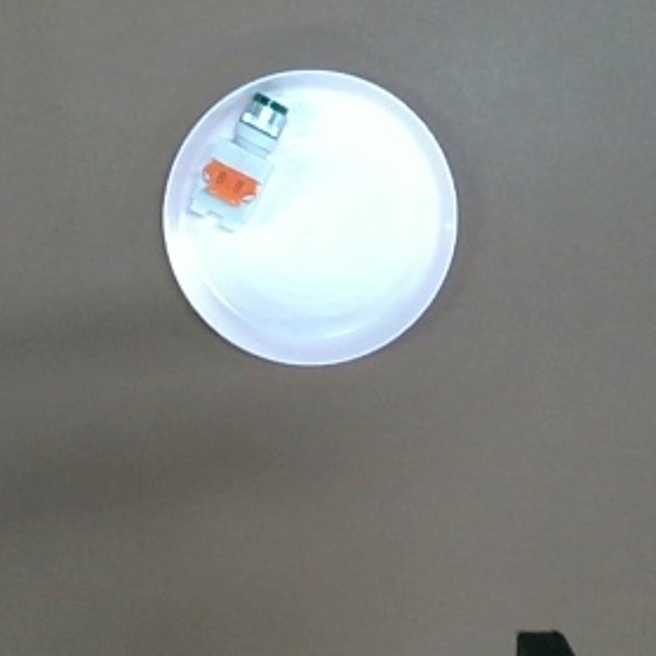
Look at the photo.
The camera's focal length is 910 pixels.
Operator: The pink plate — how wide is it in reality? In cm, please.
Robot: 18.5cm.
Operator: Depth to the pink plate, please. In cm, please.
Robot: 59.0cm.
